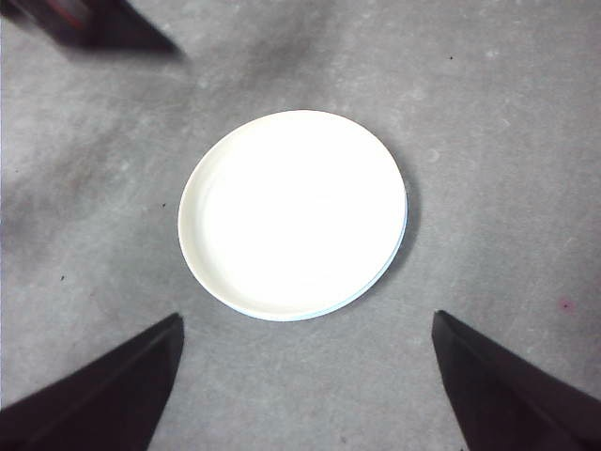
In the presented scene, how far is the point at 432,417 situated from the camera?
30.5 cm

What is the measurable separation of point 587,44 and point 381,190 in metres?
0.265

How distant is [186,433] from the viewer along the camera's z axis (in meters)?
0.335

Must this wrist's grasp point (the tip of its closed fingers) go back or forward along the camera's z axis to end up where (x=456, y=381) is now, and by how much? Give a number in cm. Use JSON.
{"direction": "back", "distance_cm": 1.8}

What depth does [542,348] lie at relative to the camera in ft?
1.018

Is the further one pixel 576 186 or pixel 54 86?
pixel 54 86

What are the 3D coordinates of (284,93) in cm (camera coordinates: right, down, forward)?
(-2.7, -14.9, 48.4)

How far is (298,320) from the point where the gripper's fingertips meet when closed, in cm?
24.3

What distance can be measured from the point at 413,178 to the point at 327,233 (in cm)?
9.8

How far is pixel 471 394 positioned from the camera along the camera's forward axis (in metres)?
0.098

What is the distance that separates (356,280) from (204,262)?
13.6cm

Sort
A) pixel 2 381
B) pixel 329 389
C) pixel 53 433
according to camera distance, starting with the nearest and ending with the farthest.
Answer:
pixel 53 433 < pixel 329 389 < pixel 2 381

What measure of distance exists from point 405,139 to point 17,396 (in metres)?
0.432

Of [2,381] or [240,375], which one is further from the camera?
[2,381]

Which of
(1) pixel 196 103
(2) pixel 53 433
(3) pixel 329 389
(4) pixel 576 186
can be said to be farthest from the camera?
(1) pixel 196 103

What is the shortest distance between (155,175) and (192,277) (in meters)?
0.134

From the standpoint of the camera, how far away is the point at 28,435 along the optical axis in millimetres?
67

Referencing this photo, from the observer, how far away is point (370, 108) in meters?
0.448

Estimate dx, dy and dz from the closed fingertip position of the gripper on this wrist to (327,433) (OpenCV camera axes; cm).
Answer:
(1.3, 12.5, 19.1)

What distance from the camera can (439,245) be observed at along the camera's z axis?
363 mm

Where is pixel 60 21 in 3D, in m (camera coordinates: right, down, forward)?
(-0.157, -0.129, 0.269)

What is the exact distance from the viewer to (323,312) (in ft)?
1.092

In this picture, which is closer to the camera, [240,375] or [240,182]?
[240,375]

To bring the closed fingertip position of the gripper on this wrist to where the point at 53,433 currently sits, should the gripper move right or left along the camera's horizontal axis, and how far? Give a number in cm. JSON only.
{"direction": "left", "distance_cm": 4.3}

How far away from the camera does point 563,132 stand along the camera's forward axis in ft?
1.267

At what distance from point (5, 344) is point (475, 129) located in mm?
497

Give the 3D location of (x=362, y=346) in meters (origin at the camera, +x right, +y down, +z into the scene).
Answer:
(0.044, 0.097, 0.338)
